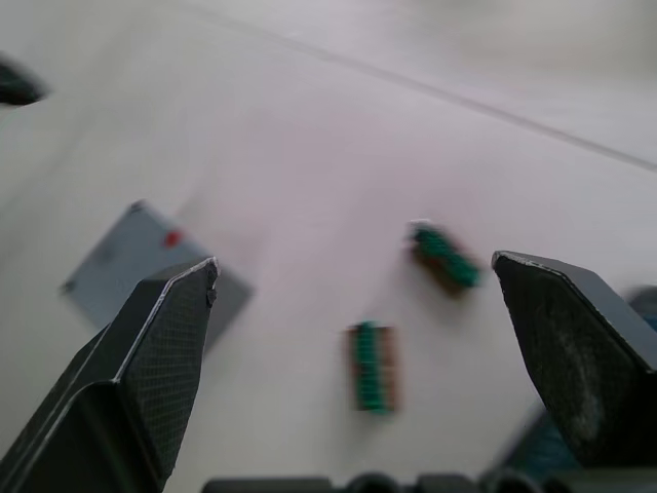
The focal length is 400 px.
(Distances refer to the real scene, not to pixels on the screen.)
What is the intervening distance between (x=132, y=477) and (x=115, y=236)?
24.3 cm

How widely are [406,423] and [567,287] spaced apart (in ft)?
0.51

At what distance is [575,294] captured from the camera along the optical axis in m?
0.07

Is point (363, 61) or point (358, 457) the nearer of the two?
point (358, 457)

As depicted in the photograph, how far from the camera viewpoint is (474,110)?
26.3 centimetres

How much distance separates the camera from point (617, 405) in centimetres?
6.1

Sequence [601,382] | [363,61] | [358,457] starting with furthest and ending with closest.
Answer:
1. [363,61]
2. [358,457]
3. [601,382]

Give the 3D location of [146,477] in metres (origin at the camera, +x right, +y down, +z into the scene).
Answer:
(-0.031, 0.039, 0.066)

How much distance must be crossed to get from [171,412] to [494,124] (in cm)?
25.0

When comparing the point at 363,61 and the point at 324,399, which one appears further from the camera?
the point at 363,61

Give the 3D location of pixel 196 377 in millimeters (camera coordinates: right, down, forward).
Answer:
(-28, 29, 86)

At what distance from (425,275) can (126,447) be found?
19.0cm

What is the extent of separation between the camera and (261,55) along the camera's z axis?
355 millimetres

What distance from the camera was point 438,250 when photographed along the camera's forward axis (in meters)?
0.22

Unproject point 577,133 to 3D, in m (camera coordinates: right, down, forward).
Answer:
(0.148, -0.066, 0.235)

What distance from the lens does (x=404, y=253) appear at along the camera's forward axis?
0.24m

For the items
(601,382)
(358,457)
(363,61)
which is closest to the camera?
(601,382)

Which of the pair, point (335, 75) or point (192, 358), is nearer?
point (192, 358)

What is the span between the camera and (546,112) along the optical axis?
24.6cm

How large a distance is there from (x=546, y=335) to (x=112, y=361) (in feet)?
0.26

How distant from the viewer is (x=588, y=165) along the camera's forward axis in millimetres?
225

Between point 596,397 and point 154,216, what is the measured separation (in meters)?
0.28

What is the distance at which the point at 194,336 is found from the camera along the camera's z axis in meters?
0.09
